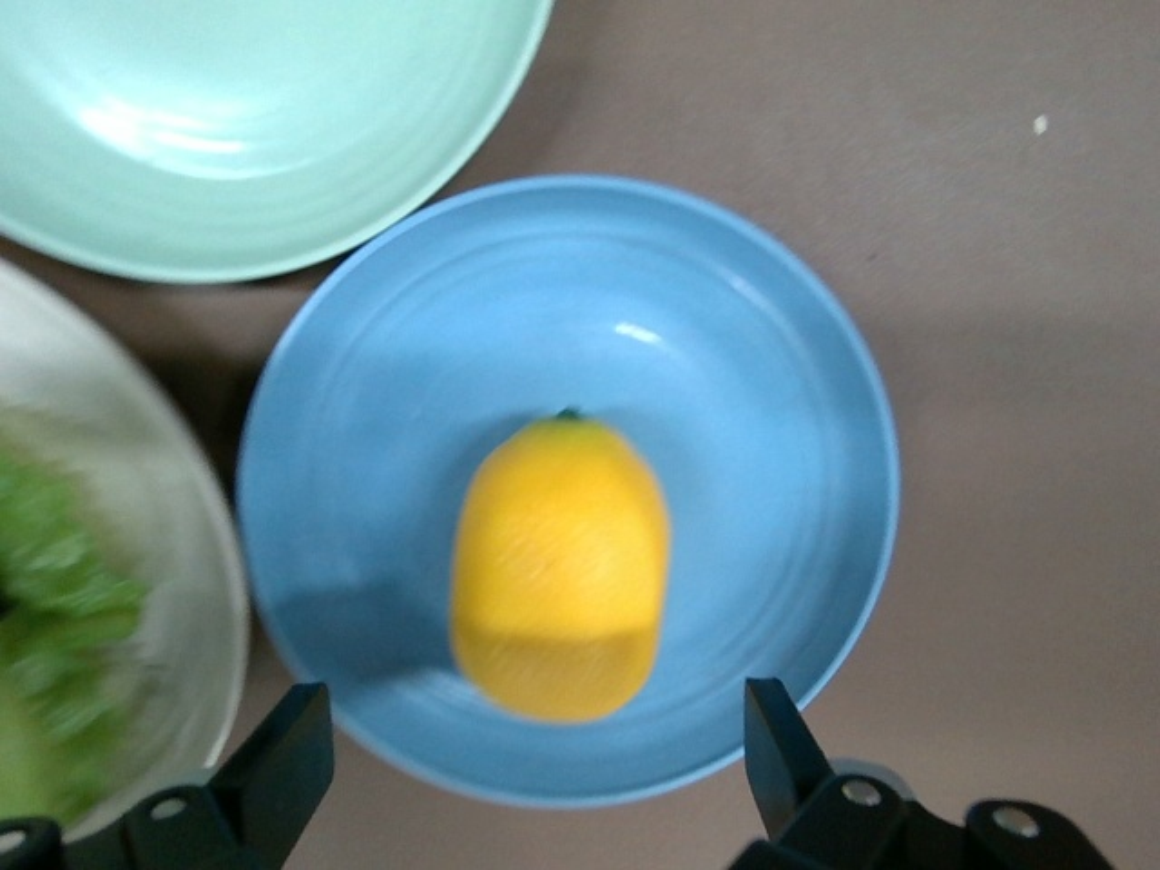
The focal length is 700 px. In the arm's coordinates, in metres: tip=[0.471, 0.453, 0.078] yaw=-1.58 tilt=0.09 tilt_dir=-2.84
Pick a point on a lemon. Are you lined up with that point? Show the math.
Lemon: at (559, 568)
Going straight down, the gripper lands at: (540, 656)
Error right in the image ≈ 0.006 m
Error up in the image ≈ 0.023 m
Image right, in the arm's axes = (cos(yaw), sin(yaw)) = (cos(-1.58), sin(-1.58)) = (-0.009, -1.000)
Image up, in the arm's axes = (-sin(yaw), cos(yaw)) = (1.000, -0.009)
Move = error right × image right + error up × image up = 0.006 × (-0.009, -1.000) + 0.023 × (1.000, -0.009) = (0.023, -0.006) m
Target = tip + move = (0.471, 0.453) + (0.023, -0.006) = (0.494, 0.447) m
Length of the move = √(0.023² + (-0.006)²) = 0.024 m
Lined up (within 0.02 m)? 0.024 ≥ 0.02, so no
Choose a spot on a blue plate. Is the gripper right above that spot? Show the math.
Blue plate: at (762, 381)
Going straight down, the gripper lands at: (540, 656)
Error right in the image ≈ 0.071 m
Error up in the image ≈ 0.064 m
Image right, in the arm's axes = (cos(yaw), sin(yaw)) = (cos(-1.58), sin(-1.58)) = (-0.009, -1.000)
Image up, in the arm's axes = (-sin(yaw), cos(yaw)) = (1.000, -0.009)
Move = error right × image right + error up × image up = 0.071 × (-0.009, -1.000) + 0.064 × (1.000, -0.009) = (0.063, -0.072) m
Target = tip + move = (0.471, 0.453) + (0.063, -0.072) = (0.534, 0.381) m
Length of the move = √(0.063² + (-0.072)²) = 0.096 m
Lined up (within 0.02 m)? 0.096 ≥ 0.02, so no
